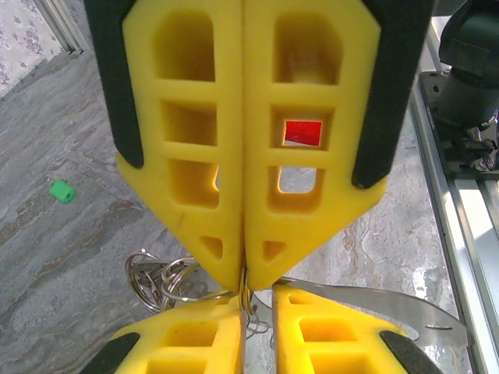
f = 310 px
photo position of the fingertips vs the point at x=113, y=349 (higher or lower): higher
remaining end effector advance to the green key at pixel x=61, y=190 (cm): 28.5
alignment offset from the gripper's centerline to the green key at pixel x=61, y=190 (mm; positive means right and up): [-257, -103]
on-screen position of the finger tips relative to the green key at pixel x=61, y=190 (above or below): below
